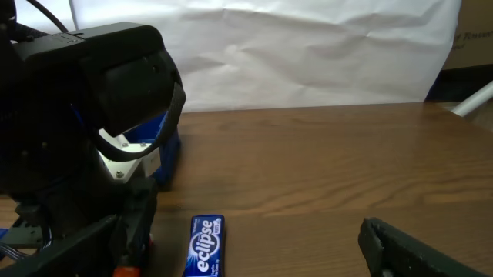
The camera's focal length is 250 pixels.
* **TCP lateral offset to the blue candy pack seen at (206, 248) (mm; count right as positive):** -42
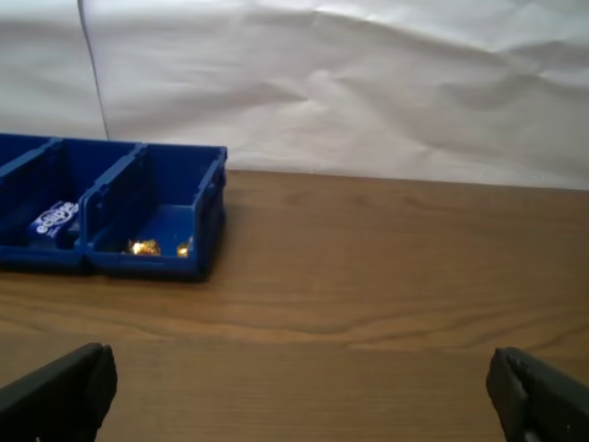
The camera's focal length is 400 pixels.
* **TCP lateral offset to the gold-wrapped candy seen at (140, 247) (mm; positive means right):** -161
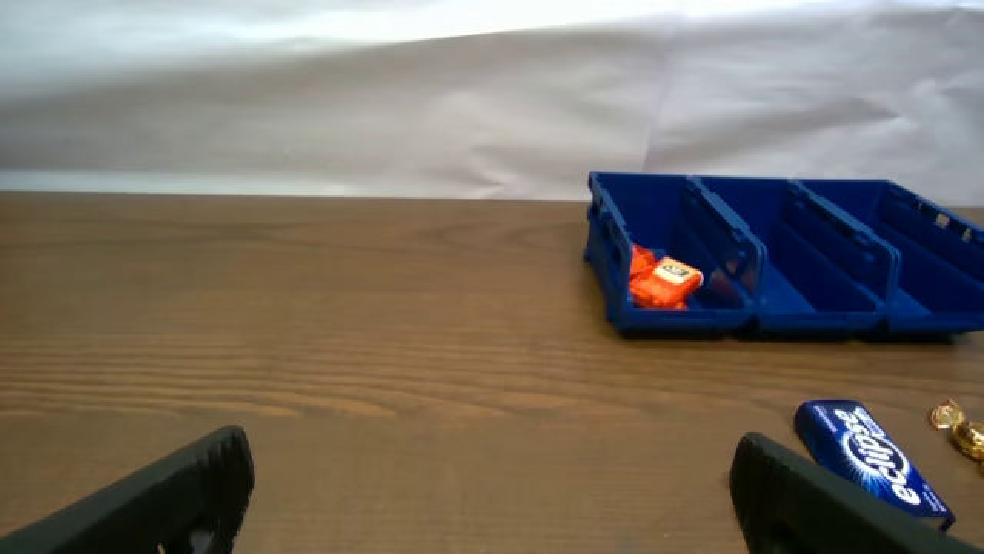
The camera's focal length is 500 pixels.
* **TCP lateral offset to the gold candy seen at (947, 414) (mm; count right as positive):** +296
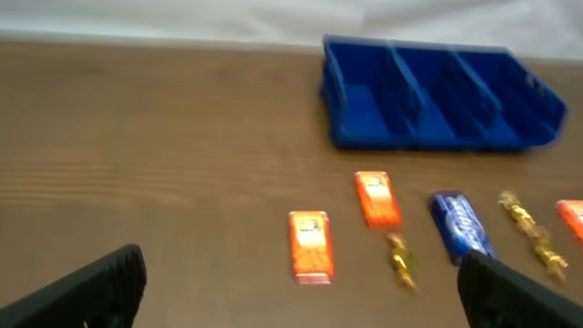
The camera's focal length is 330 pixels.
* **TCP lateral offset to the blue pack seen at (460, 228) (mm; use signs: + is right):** +157
